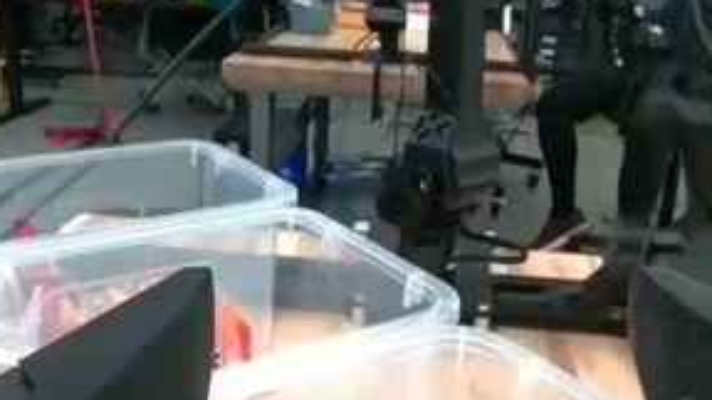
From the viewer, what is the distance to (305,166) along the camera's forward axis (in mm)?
2884

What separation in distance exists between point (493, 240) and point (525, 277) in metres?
0.051

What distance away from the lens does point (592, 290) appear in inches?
27.99

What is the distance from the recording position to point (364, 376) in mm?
380

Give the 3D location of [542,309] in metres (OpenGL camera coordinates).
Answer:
(0.165, -0.097, -0.717)

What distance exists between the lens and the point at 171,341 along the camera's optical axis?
88mm

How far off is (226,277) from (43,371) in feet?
1.594

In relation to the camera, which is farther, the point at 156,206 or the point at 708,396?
the point at 156,206

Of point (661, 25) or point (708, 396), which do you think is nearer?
point (708, 396)

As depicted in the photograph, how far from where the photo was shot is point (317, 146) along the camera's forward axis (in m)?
2.979

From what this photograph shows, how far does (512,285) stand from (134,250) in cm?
38.0

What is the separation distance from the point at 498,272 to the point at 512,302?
0.051m

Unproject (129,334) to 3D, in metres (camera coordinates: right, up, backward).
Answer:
(-0.024, -0.014, -0.083)

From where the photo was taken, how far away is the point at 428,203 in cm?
68.4

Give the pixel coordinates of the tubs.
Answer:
(82, 220)

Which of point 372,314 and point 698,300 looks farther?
point 372,314

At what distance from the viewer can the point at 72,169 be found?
0.642 metres

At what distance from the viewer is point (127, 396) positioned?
7.6 cm
